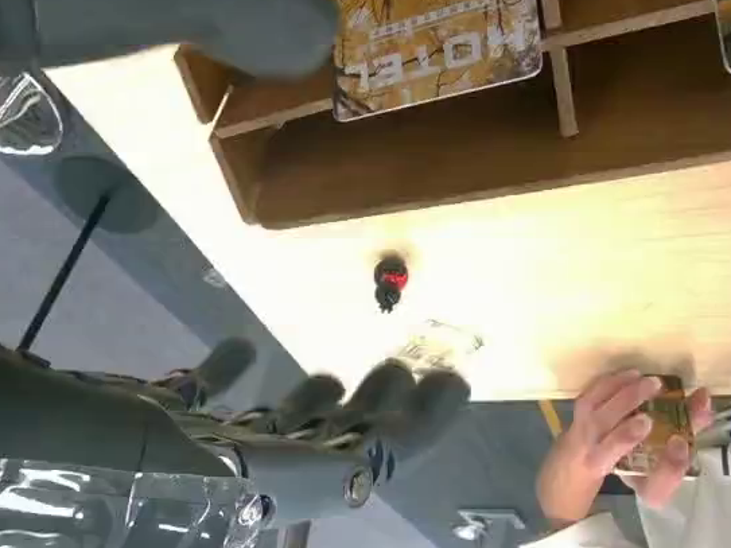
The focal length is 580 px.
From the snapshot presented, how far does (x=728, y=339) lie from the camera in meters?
0.43

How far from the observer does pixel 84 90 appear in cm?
31.2

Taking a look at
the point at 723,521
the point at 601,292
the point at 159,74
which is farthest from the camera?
the point at 723,521

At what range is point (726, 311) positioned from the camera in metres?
0.40

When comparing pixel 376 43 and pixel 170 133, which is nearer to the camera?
pixel 376 43

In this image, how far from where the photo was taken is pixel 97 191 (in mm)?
1474

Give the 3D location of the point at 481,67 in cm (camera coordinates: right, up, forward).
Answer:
(2.8, 5.0, 14.3)

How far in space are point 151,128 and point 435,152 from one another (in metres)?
0.22

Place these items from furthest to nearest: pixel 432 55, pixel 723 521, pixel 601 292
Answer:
1. pixel 723 521
2. pixel 601 292
3. pixel 432 55

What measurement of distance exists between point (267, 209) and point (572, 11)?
101 millimetres

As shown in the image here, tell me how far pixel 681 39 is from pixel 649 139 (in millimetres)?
37

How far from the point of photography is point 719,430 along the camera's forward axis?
722 millimetres

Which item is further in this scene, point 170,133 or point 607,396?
point 607,396

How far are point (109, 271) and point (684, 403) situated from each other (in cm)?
164.0

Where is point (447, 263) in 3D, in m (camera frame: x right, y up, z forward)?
(0.054, 0.007, 0.396)

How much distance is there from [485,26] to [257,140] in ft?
0.27

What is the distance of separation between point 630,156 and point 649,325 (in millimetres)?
321

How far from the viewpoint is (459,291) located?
1.371 ft

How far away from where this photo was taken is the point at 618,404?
17.94 inches

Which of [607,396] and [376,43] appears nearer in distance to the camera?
[376,43]

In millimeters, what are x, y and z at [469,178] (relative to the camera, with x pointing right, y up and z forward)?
(28, 26, 159)

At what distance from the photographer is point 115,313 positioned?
191.3 cm

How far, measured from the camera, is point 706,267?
372 mm
